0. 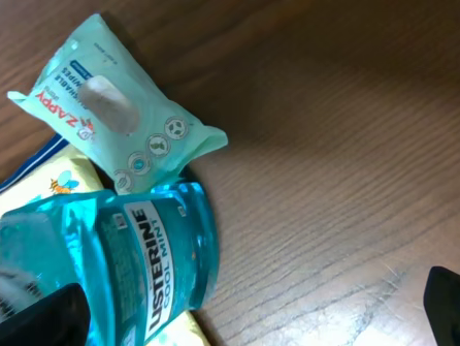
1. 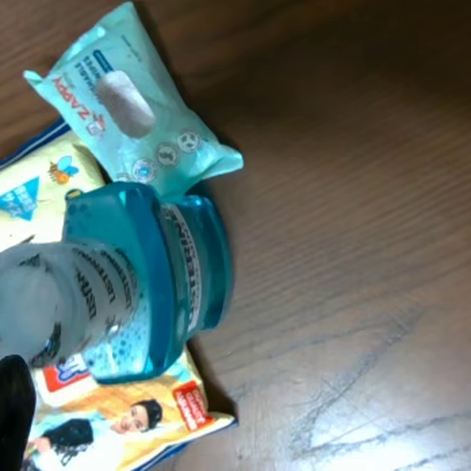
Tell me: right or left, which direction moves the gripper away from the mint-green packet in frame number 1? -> right
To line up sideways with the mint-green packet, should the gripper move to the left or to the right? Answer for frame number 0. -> left
